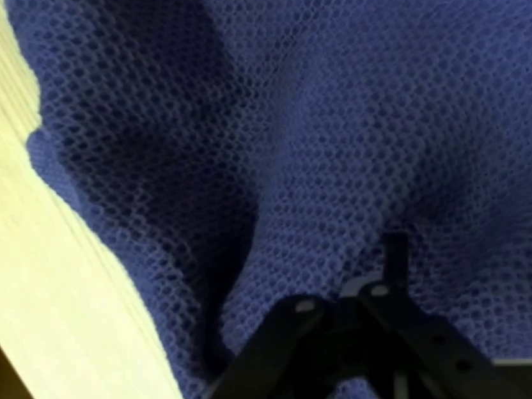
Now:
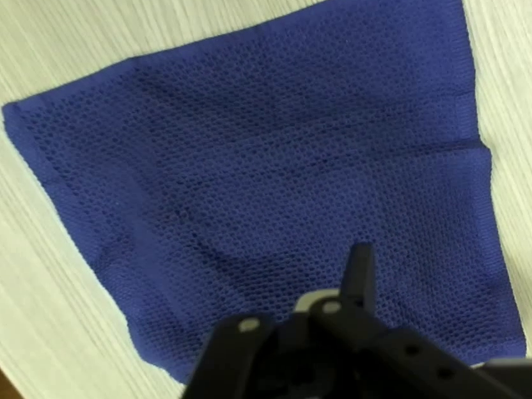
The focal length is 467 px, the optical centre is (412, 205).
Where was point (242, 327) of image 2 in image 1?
on the gripper
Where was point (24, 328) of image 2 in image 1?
out of view
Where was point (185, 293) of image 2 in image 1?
hidden
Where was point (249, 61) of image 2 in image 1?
out of view
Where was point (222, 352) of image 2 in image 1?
on the gripper
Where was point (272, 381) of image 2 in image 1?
on the gripper
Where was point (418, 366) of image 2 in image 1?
on the gripper
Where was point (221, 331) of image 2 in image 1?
on the gripper
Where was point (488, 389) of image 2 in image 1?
on the gripper
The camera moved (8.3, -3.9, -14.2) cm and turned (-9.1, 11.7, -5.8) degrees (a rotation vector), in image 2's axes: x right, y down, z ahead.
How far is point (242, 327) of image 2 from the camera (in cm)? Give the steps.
Match in image 1: it moves with the camera, so can't triangulate
Depth by eye ≈ 10.5 cm
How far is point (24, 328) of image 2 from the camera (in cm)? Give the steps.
Match in image 1: out of view, so can't triangulate
Depth by eye ≈ 40.1 cm
